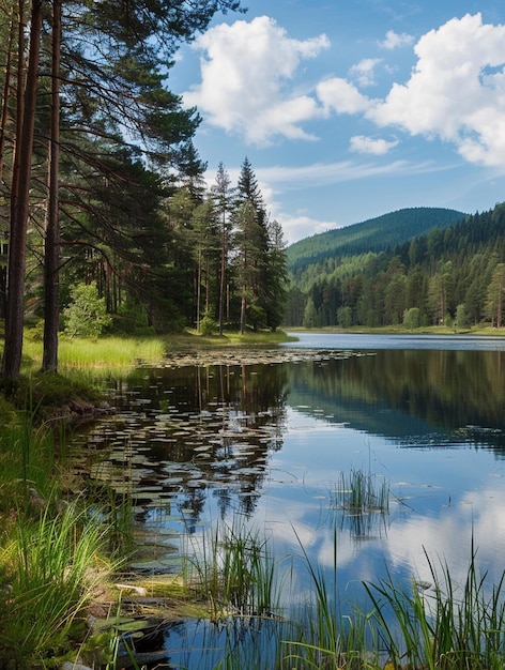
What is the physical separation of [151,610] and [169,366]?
72.4 ft

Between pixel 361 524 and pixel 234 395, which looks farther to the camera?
pixel 234 395

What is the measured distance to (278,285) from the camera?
215 feet

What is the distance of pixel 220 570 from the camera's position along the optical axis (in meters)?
4.30

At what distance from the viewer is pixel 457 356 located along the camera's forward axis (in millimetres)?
34625

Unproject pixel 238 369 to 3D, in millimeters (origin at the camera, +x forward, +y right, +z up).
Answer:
(24750, -615, -1480)

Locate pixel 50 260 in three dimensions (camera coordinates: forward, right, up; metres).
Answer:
(13.95, -4.84, 1.78)

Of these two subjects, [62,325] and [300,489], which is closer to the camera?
[300,489]

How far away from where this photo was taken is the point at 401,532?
5582mm

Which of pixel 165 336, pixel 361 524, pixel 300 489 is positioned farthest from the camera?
pixel 165 336

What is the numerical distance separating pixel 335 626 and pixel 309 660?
0.87ft

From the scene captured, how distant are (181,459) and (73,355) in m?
16.1

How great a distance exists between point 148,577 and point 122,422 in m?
7.48

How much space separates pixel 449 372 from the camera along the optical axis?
942 inches

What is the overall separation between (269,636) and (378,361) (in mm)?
28375

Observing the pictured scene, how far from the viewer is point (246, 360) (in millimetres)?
30594

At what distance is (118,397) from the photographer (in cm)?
1524

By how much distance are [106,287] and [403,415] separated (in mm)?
33619

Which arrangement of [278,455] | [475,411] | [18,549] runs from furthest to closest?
1. [475,411]
2. [278,455]
3. [18,549]

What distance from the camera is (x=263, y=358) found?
32.8 m

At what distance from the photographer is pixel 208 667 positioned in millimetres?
3305

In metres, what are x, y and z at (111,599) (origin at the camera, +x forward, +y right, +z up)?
(3.77, -0.91, -1.71)

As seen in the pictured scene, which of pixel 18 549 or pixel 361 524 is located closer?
pixel 18 549
